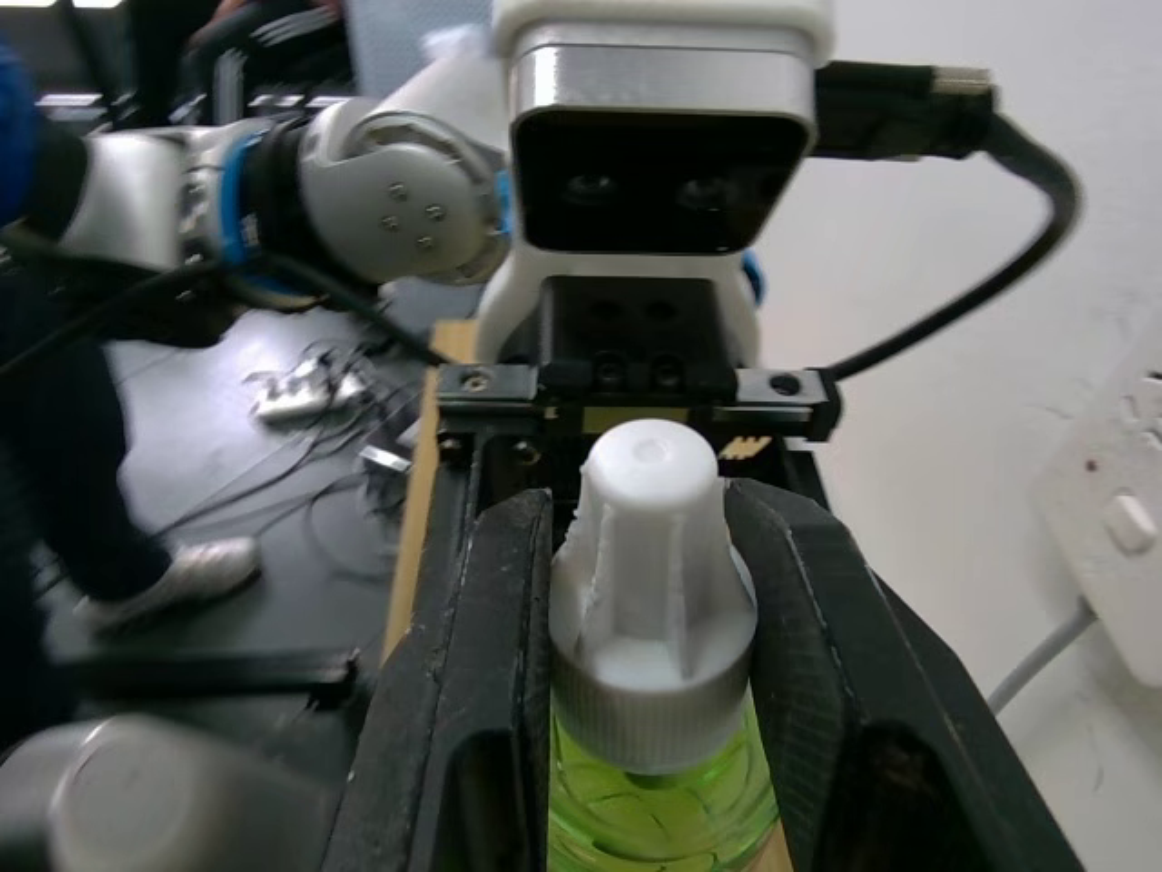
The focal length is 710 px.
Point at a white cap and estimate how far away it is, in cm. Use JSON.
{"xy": [650, 600], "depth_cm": 7.6}
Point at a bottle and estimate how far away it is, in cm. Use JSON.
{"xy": [659, 791], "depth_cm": 9.6}
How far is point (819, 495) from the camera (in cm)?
13.7
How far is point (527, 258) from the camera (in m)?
0.148
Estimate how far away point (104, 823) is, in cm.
31.8
